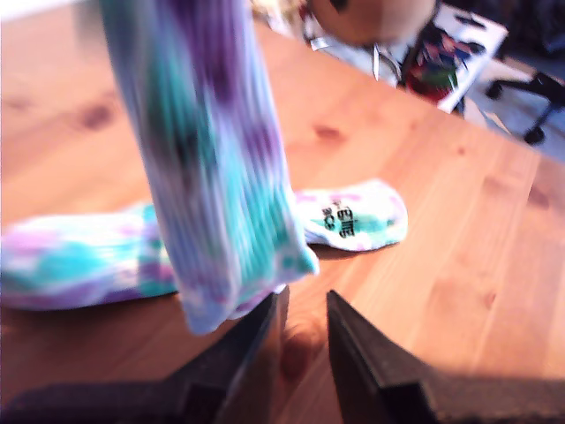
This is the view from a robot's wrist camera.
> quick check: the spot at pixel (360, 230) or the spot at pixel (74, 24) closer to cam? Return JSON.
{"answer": "spot at pixel (360, 230)"}
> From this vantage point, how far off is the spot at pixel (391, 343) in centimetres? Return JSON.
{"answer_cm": 9.5}
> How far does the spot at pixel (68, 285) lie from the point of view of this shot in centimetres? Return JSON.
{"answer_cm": 22.5}
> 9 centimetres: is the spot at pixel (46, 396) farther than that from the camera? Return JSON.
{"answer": false}
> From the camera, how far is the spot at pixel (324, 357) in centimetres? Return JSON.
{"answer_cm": 27.1}
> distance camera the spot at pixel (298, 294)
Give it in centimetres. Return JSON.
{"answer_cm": 29.9}
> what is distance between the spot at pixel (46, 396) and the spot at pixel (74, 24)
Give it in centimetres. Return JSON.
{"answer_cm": 55.7}
